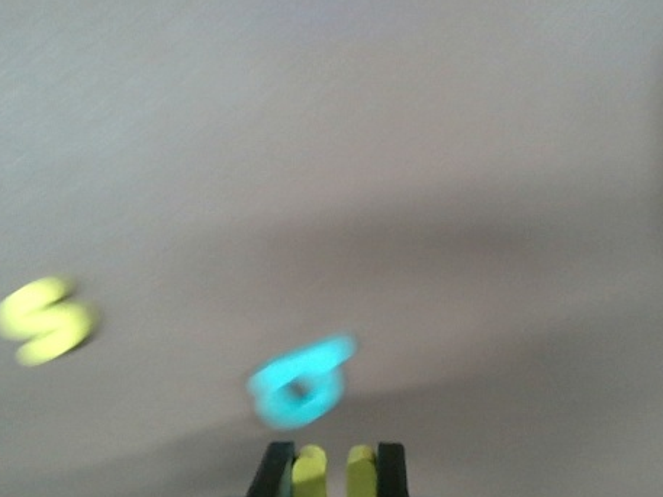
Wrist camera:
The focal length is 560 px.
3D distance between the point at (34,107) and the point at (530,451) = 20.9 cm
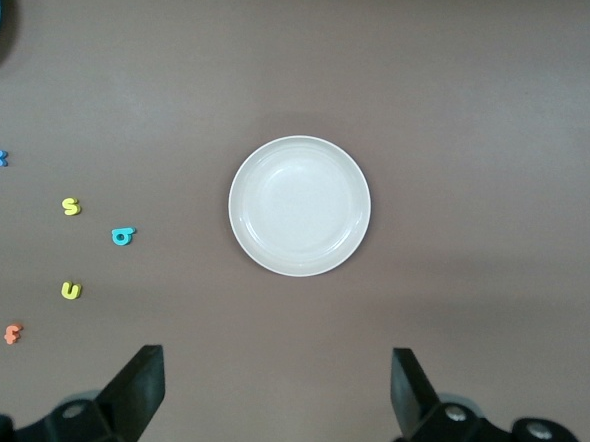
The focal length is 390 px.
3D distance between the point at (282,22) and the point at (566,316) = 60.1 cm
